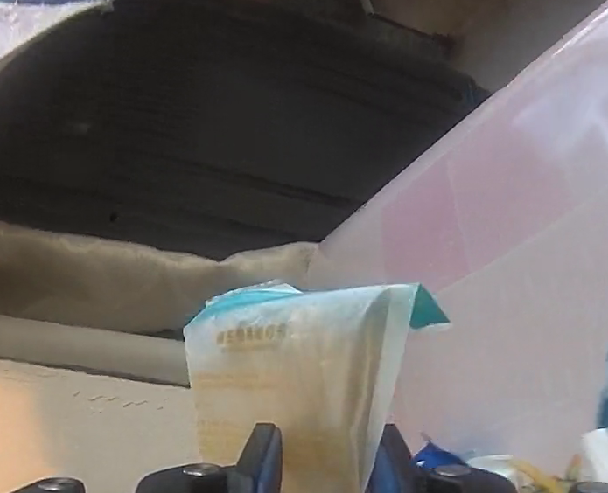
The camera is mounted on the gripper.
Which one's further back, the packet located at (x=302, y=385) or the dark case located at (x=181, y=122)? the dark case
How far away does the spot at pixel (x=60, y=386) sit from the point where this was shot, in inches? 20 inches
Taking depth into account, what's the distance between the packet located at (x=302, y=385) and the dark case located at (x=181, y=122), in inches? 24 inches
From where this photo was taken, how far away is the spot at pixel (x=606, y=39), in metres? 0.34 metres
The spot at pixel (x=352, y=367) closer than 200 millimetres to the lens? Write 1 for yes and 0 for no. 1
